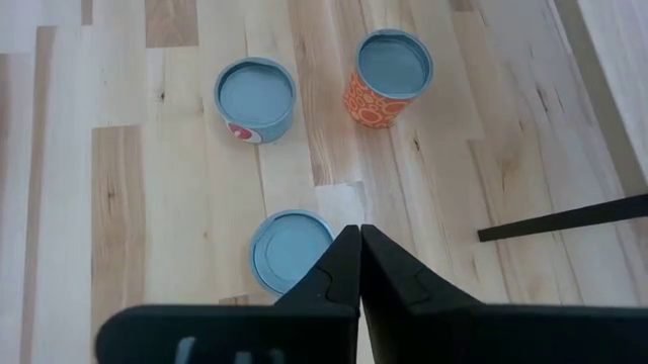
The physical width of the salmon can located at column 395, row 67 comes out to 58 mm.
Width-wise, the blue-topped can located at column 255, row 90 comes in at 64 mm.
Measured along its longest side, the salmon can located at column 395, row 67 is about 83 mm.
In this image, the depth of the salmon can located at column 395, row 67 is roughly 270 mm.
